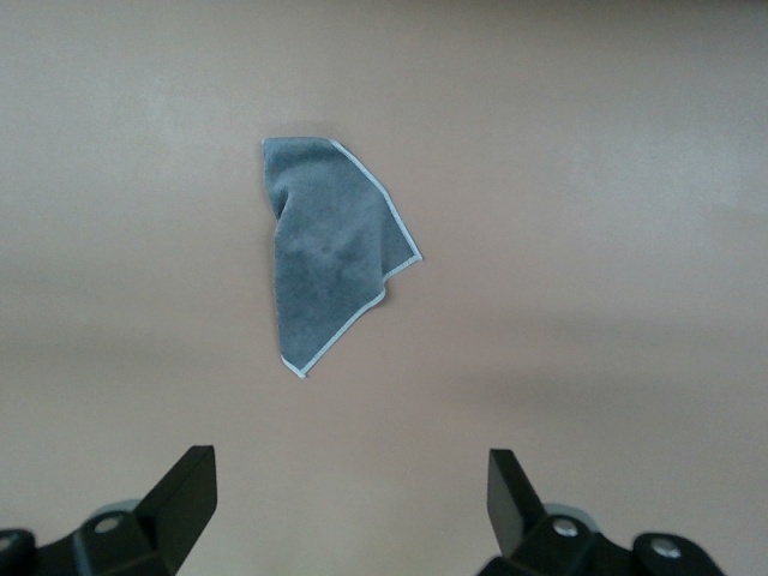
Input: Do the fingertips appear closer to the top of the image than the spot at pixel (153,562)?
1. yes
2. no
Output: 1.
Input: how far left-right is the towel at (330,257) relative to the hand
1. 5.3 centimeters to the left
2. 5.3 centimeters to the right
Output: 1.
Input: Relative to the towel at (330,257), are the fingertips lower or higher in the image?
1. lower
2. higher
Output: 1.
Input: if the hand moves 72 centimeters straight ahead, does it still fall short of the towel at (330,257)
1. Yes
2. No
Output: 2.
